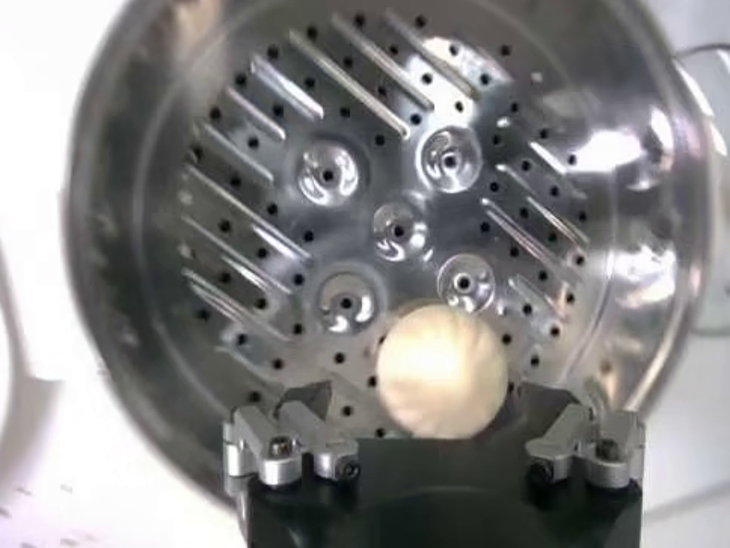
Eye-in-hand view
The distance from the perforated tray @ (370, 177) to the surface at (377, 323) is 8.8 cm.
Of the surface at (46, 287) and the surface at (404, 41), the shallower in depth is the surface at (404, 41).
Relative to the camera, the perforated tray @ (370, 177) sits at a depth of 29.7 cm.
